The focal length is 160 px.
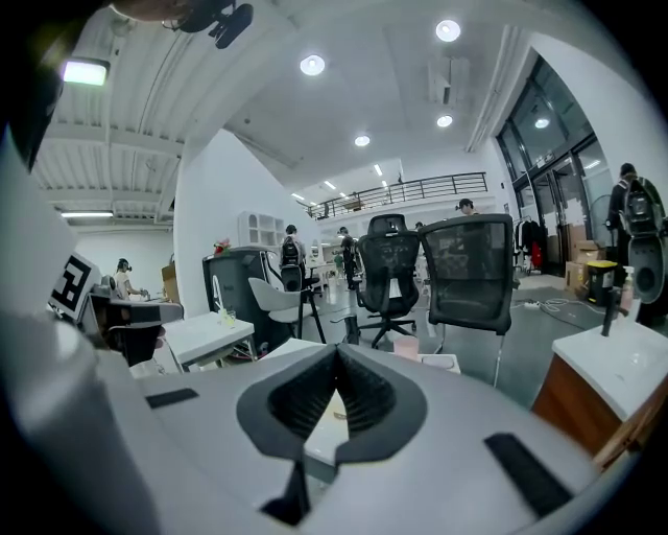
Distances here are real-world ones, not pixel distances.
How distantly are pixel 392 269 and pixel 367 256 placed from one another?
240mm

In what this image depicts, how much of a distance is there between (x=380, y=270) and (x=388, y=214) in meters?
0.454

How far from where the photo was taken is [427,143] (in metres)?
4.516

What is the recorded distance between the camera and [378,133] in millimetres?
4816

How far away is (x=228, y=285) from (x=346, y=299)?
2.373 m

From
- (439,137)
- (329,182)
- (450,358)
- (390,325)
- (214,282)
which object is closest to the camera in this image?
(450,358)

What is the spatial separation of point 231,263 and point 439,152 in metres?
7.219

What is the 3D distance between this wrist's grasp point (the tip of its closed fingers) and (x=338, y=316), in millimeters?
2328

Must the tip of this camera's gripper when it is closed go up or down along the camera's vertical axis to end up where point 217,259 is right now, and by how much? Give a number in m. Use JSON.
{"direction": "up", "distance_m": 0.137}

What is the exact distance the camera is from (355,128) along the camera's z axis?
457.9 cm

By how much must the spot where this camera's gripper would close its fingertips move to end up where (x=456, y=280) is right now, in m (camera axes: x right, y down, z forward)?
(0.681, 0.014, 0.663)

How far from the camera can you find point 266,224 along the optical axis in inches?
114.56

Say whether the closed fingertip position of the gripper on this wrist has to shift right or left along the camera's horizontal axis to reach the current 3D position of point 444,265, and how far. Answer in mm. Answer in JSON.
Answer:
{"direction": "right", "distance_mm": 612}

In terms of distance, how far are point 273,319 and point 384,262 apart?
103.0 cm

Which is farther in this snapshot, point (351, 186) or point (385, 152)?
point (351, 186)

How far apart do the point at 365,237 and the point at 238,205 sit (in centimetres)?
259.8

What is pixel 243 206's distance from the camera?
2613 mm

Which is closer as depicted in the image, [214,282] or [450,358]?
[450,358]

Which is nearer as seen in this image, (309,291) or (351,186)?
(309,291)

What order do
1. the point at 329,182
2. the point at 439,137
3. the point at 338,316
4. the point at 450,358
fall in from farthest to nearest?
the point at 329,182, the point at 439,137, the point at 338,316, the point at 450,358

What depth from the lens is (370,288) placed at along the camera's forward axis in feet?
4.376

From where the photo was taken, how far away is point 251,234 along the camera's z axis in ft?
8.409

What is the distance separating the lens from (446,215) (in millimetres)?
4835

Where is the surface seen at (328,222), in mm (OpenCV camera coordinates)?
(-412, -1995, 6558)

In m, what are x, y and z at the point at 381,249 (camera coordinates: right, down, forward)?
(0.349, -0.156, 1.230)

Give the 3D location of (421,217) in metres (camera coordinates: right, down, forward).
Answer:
(3.065, -1.872, 5.257)

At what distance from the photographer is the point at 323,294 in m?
4.016
